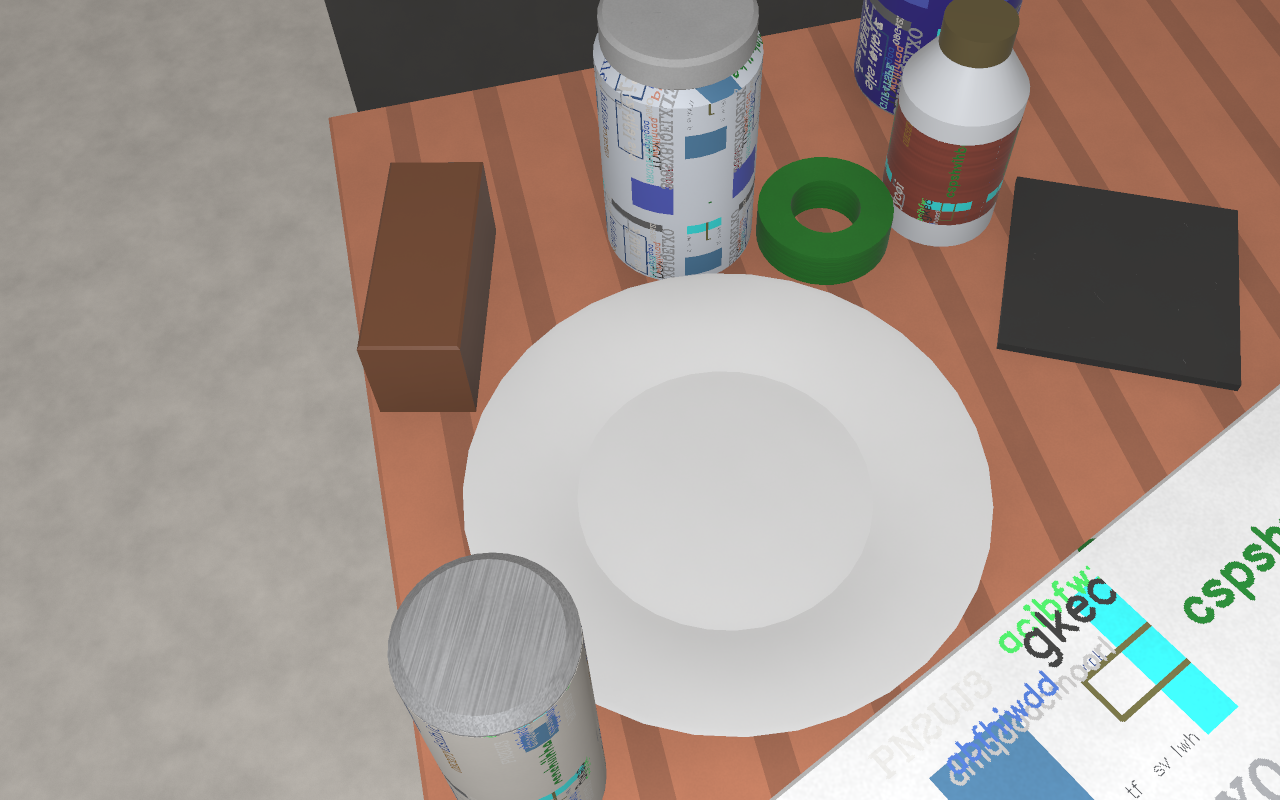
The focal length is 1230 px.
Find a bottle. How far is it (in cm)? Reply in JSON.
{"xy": [956, 125], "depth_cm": 51.2}
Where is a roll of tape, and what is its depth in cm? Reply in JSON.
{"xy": [822, 248], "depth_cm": 55.1}
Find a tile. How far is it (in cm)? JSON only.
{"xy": [1123, 283], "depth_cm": 55.4}
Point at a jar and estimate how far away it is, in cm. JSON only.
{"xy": [678, 130], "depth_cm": 48.2}
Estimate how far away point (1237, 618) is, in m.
0.221
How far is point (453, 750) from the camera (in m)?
0.335
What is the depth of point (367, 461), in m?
1.464
